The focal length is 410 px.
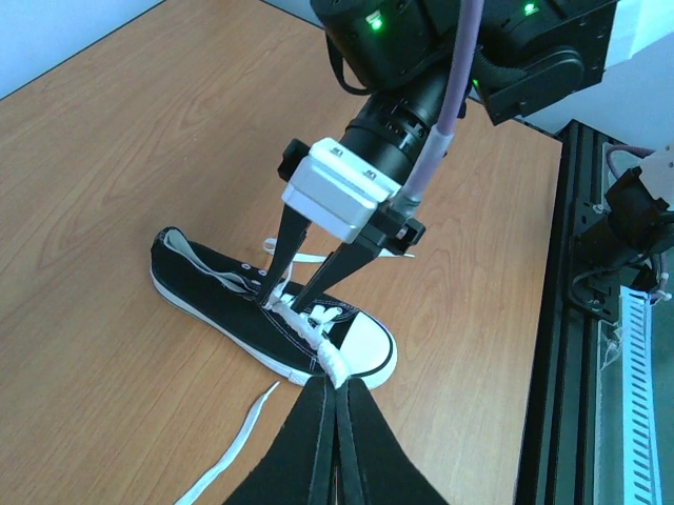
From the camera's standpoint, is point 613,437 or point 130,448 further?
point 613,437

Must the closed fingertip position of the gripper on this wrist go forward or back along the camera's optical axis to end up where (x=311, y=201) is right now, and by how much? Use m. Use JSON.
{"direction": "forward", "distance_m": 0.105}

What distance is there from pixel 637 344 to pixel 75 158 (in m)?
0.716

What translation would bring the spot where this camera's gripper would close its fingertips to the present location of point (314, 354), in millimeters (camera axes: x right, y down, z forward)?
(-18, 57, 283)

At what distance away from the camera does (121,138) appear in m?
0.504

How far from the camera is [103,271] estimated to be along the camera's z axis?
0.410 meters

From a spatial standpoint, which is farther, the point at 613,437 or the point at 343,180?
the point at 613,437

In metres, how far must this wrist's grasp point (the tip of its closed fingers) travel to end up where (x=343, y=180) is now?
0.119

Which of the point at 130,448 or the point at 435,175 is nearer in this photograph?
the point at 130,448

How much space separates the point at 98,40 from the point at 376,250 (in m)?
0.598

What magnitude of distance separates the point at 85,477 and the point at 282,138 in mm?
433

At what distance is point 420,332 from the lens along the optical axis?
1.480 feet

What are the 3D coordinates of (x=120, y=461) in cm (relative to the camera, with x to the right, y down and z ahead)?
(-17.2, 16.7, 33.0)

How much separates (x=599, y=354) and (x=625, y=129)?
0.469m

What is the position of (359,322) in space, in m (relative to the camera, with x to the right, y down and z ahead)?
(0.026, 0.065, 0.397)

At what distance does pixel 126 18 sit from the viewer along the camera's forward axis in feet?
2.148

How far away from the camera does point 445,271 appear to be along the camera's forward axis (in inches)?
19.83

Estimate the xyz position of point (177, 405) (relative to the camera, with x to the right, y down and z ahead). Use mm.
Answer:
(-137, 133, 360)

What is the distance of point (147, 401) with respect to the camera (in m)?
0.357

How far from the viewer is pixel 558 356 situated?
1.576 feet

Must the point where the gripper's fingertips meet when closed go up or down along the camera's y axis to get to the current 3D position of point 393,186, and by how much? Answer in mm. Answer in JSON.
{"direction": "up", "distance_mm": 69}

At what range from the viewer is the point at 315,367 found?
1.230ft

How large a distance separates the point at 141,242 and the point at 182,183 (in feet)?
0.303

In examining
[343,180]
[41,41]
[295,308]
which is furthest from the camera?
[41,41]

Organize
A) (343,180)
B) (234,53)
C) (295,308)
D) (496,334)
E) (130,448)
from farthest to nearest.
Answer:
(234,53) → (496,334) → (130,448) → (295,308) → (343,180)

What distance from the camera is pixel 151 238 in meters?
0.441

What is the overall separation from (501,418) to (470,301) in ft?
0.433
